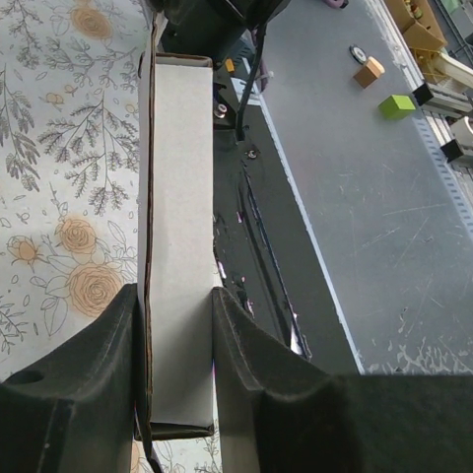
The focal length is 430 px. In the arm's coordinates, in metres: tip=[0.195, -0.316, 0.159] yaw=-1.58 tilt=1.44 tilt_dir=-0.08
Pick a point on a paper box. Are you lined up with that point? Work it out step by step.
Paper box: pixel (175, 280)
Spot straight below the gripper: (179, 294)
Offset right in the image: about -0.008 m
Offset up in the image: about -0.001 m
Image right, in the arm's axes = (cos(yaw), sin(yaw)) = (cos(-1.58), sin(-1.58)) = (-0.009, -1.000)
Image up, in the arm's axes = (-sin(yaw), cos(yaw)) = (1.000, -0.009)
Move = offset right * image right + offset up * image up = -0.008 * (-0.009, -1.000) + (-0.001) * (1.000, -0.009) = (-0.001, 0.008) m
Target = tip + move = (0.195, -0.316) + (-0.001, 0.008) = (0.194, -0.308) m
Distance to move = sqrt((-0.001)^2 + 0.008^2) = 0.008 m
Lined up (within 0.02 m)? 0.008 < 0.02, so yes
